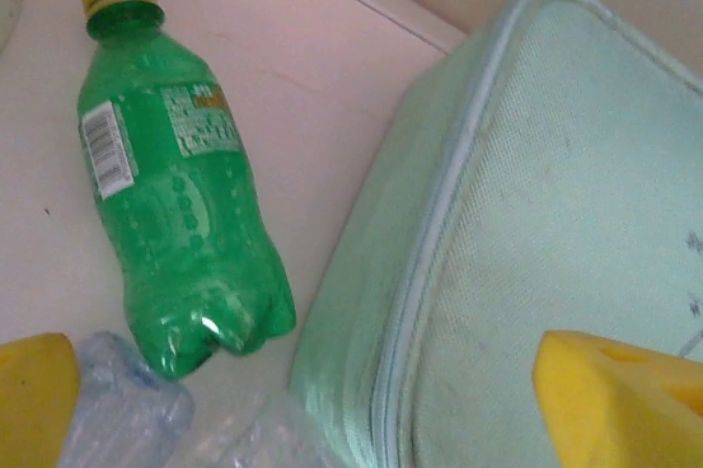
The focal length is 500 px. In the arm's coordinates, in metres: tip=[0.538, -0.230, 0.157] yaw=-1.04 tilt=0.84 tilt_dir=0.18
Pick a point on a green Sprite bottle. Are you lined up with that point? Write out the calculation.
Green Sprite bottle: at (207, 288)
Where the gripper would land if lowered vertically: (217, 350)
Error right in the image ≈ -0.004 m
Error up in the image ≈ 0.020 m
Image right, in the arm's axes = (cos(yaw), sin(yaw)) = (cos(-1.04), sin(-1.04)) = (0.506, -0.862)
Image up, in the arm's axes = (-sin(yaw), cos(yaw)) = (0.862, 0.506)
Move = error right × image right + error up × image up = -0.004 × (0.506, -0.862) + 0.020 × (0.862, 0.506) = (0.015, 0.014) m
New position = tip + move = (0.538, -0.230) + (0.015, 0.014) = (0.553, -0.216) m
Distance to move = √(0.015² + 0.014²) = 0.021 m
Lined up (within 0.02 m)? 0.021 ≥ 0.02, so no
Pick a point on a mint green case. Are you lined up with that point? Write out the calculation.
Mint green case: at (529, 204)
Where the gripper would land if lowered vertically: (217, 350)
Error right in the image ≈ 0.100 m
Error up in the image ≈ 0.048 m
Image right, in the arm's axes = (cos(yaw), sin(yaw)) = (cos(-1.04), sin(-1.04)) = (0.506, -0.862)
Image up, in the arm's axes = (-sin(yaw), cos(yaw)) = (0.862, 0.506)
Move = error right × image right + error up × image up = 0.100 × (0.506, -0.862) + 0.048 × (0.862, 0.506) = (0.092, -0.062) m
New position = tip + move = (0.538, -0.230) + (0.092, -0.062) = (0.630, -0.292) m
Distance to move = √(0.092² + (-0.062)²) = 0.111 m
Lined up (within 0.02 m)? 0.111 ≥ 0.02, so no
